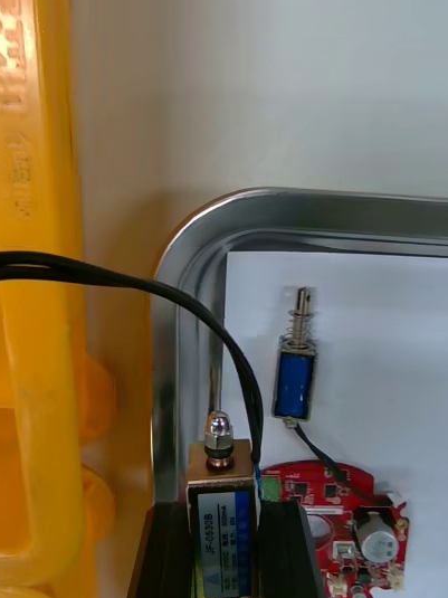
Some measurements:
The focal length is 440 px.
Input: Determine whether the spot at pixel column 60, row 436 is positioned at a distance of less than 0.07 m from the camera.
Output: No
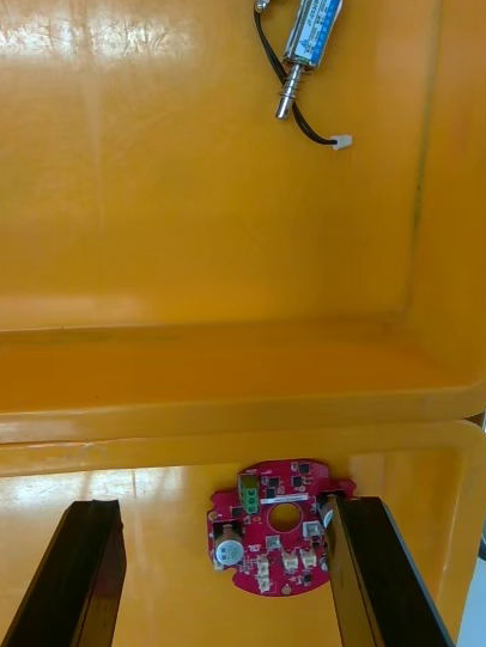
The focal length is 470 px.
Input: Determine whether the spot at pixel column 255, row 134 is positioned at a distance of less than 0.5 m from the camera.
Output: Yes
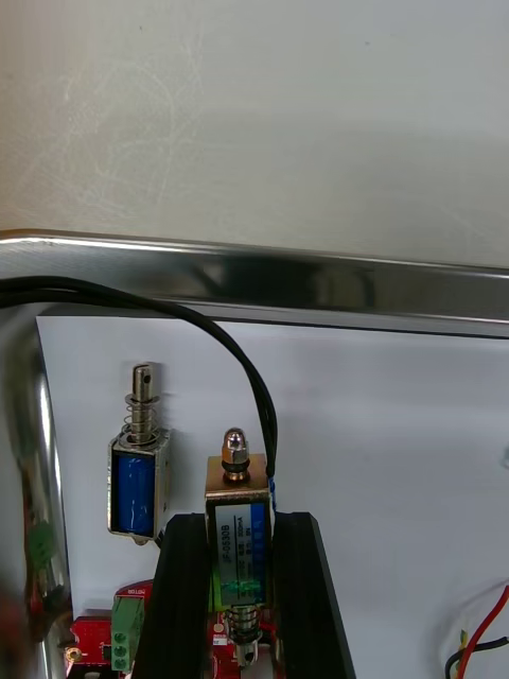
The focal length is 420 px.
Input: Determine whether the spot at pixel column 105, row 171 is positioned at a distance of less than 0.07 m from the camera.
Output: No
